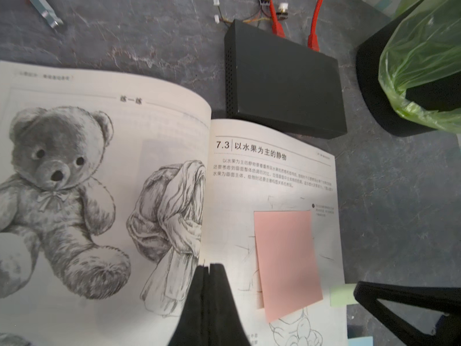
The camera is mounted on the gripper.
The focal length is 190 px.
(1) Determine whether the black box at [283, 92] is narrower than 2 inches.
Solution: no
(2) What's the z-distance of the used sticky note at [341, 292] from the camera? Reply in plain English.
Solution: The distance between the lens and the used sticky note at [341, 292] is 8.5 inches.
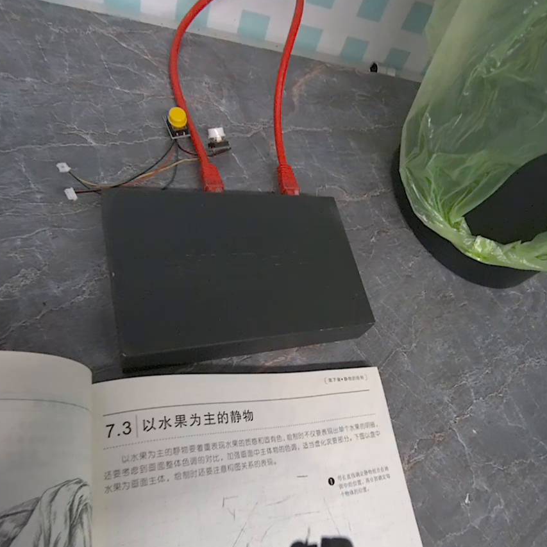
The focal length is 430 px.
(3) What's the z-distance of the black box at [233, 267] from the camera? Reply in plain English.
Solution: The distance between the lens and the black box at [233, 267] is 10.6 inches.
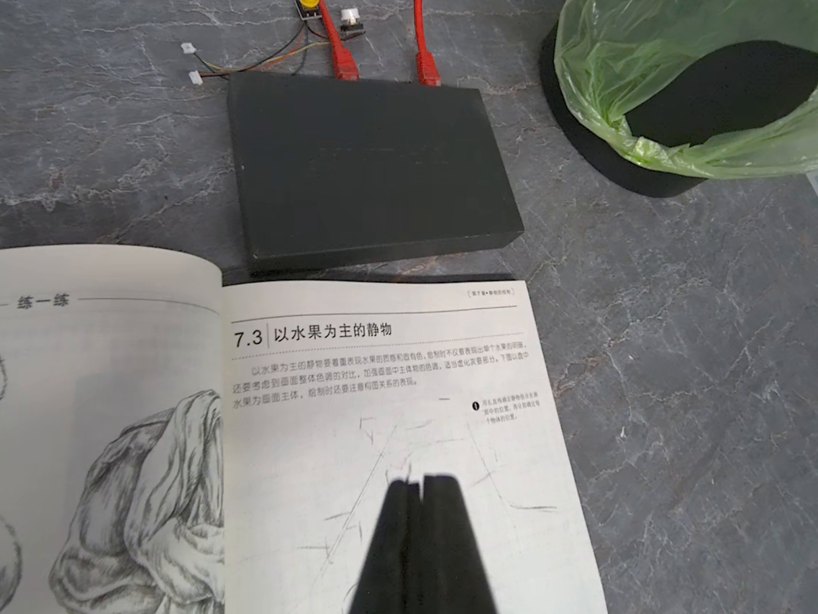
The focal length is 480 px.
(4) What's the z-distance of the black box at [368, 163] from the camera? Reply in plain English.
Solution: The distance between the lens and the black box at [368, 163] is 10.6 inches.
